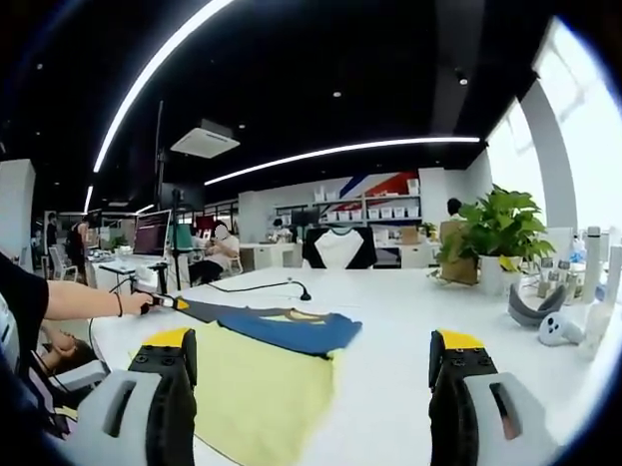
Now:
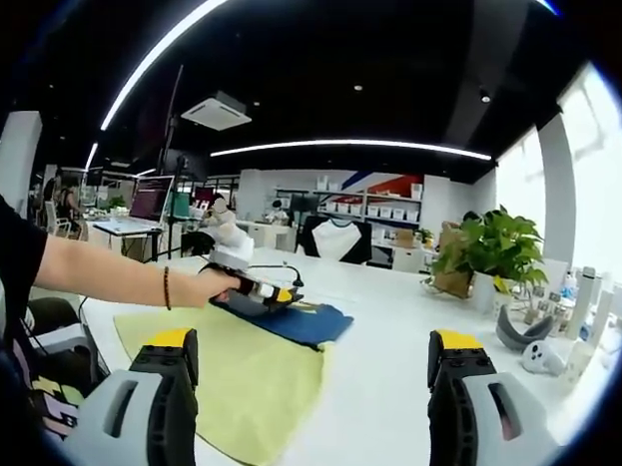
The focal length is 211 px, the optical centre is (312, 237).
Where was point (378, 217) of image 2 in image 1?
[380, 218]
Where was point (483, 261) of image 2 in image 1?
[486, 244]
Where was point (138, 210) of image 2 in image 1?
[141, 247]
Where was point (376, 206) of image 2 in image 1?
[377, 208]
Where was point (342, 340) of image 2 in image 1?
[352, 346]
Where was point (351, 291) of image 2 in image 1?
[359, 297]
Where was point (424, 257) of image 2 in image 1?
[432, 251]
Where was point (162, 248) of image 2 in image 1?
[170, 282]
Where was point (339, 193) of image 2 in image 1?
[338, 201]
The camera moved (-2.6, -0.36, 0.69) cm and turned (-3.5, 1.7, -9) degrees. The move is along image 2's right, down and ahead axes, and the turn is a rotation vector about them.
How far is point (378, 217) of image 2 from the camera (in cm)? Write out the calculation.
Match in image 1: (380, 218)
Lens distortion: small
With the camera's turn undone = (380, 218) rotated by (3.5, -1.7, 9) degrees = (377, 216)
Parallax in x = 377 - 378 = -1 px, too small to triangulate
Estimated depth: about 501.9 cm
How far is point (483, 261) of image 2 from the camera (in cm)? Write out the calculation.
Match in image 1: (486, 244)
Lens distortion: too large to triangulate
Estimated depth: about 50.1 cm
